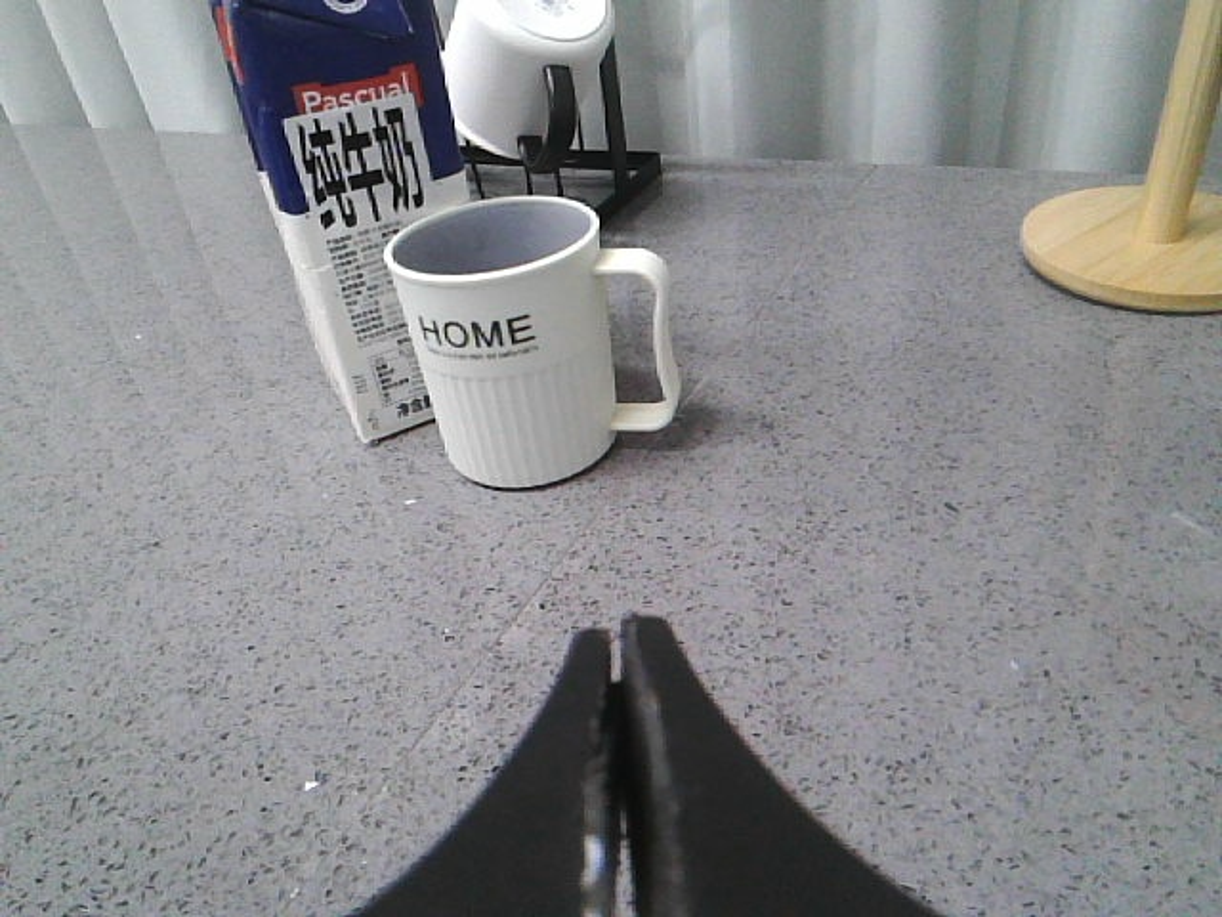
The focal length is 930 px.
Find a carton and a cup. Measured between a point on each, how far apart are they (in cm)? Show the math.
Carton: pixel (337, 77), depth ≈ 34.4 cm
Cup: pixel (499, 277), depth ≈ 32.1 cm
Gap in the image plane ≈ 9.8 cm
Depth gap = 34.4 - 32.1 = 2.3 cm
Distance = sqrt(gap in the image plane^2 + depth gap^2) = sqrt(9.8^2 + 2.3^2) = 10.1 cm
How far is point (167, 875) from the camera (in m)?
0.25
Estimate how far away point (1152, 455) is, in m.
0.34
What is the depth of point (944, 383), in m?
0.40
